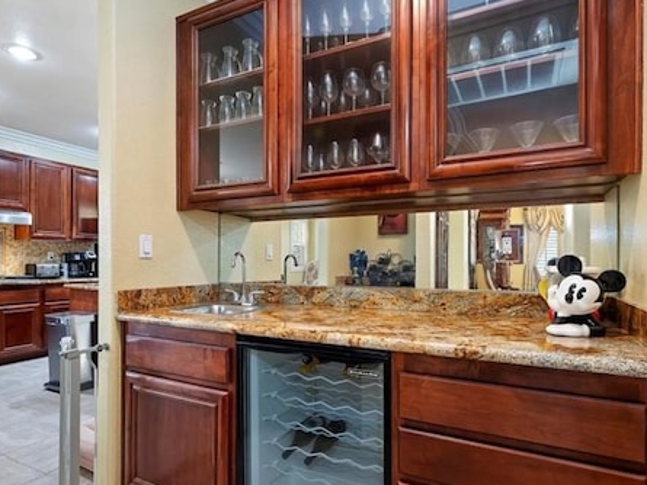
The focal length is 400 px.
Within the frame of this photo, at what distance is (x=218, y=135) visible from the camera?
221 centimetres

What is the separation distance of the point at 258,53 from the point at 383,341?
1576 millimetres

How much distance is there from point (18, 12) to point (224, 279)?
205 cm

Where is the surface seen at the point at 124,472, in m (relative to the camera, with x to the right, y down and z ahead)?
(-0.91, 1.06, 1.82)

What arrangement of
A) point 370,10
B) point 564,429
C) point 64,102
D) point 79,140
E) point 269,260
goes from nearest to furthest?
point 564,429, point 370,10, point 269,260, point 64,102, point 79,140

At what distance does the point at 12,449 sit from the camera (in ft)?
7.95

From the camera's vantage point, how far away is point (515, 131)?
1468 mm

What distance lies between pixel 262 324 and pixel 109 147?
43.9 inches

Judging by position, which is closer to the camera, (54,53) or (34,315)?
(54,53)

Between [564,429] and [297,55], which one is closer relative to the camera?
[564,429]

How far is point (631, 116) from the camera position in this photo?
1196 millimetres

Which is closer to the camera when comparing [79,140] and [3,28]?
[3,28]

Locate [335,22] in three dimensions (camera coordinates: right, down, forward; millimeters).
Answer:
(56, -975, 1847)

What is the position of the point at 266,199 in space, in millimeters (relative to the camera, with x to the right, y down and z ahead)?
(-262, -197, 1916)

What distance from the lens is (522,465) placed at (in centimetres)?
103

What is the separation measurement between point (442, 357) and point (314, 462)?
2.67 feet

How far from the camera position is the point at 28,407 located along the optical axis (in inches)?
123

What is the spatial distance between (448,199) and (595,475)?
111cm

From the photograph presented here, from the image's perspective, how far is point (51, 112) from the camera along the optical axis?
4303 millimetres

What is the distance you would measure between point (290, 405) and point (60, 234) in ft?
16.3

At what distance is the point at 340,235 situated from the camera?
2.12 m

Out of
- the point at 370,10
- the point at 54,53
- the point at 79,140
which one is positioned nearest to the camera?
the point at 370,10

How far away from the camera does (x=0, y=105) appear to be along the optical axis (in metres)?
4.11
